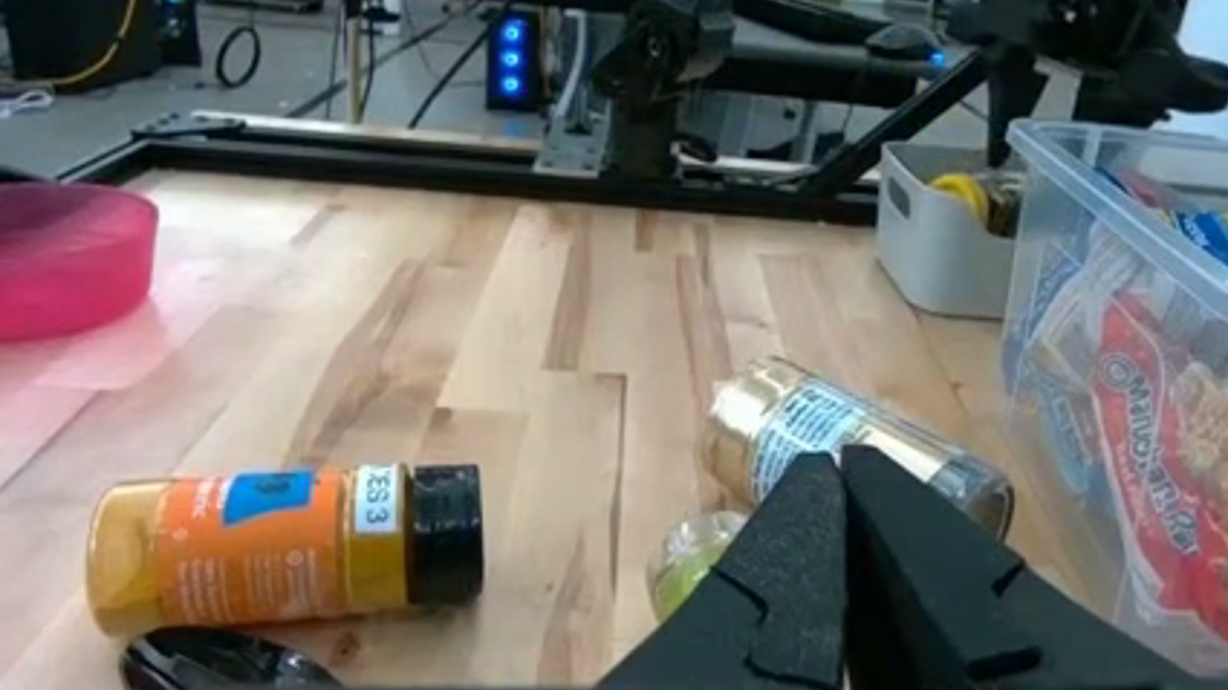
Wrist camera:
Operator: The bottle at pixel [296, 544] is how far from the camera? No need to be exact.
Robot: The bottle at pixel [296, 544] sits about 28 cm away.
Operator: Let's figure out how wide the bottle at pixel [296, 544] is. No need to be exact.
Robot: 4 cm wide.
